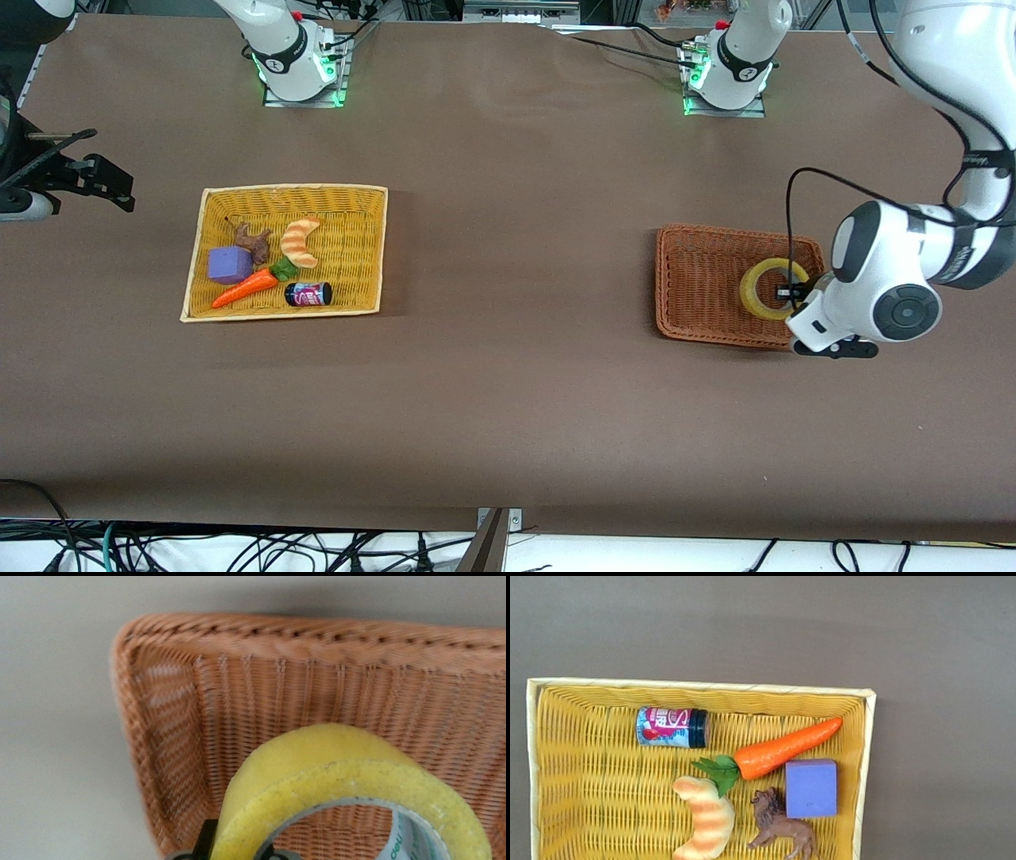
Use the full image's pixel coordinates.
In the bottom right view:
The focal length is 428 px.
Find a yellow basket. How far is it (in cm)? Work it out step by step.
Pixel: (575, 697)
Opposite edges: (531, 798), (862, 811)
Apparent span = sqrt((862 - 531)^2 + (811 - 798)^2) = 331 px
Real span: about 38.4 cm
Depth = focal length * real span / apparent span = 428 * 38.4 / 331 = 49.7 cm
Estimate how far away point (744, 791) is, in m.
0.550
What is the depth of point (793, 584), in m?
0.536
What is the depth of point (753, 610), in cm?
53.6
